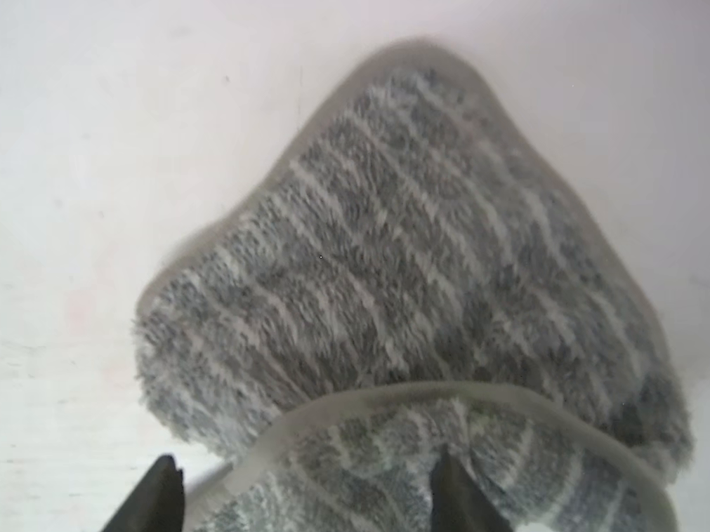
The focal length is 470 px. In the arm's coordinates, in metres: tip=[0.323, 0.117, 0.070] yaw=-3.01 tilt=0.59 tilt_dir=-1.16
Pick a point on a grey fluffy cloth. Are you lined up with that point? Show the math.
Grey fluffy cloth: pixel (408, 309)
Going straight down, the gripper lands at: (316, 430)
Offset right in the picture ~ 0.025 m
Offset up in the picture ~ 0.030 m
Picture right, in the arm's axes = (cos(yaw), sin(yaw)) = (cos(-3.01), sin(-3.01)) = (-0.991, -0.131)
Picture up, in the arm's axes = (-sin(yaw), cos(yaw)) = (0.131, -0.991)
Move = offset right * picture right + offset up * picture up = 0.025 * (-0.991, -0.131) + 0.030 * (0.131, -0.991) = (-0.021, -0.033) m
Target = tip + move = (0.323, 0.117) + (-0.021, -0.033) = (0.302, 0.084) m
Length of the move = sqrt((-0.021)**2 + (-0.033)**2) = 0.039 m
Lined up (within 0.02 m)? 0.039 >= 0.02, so no
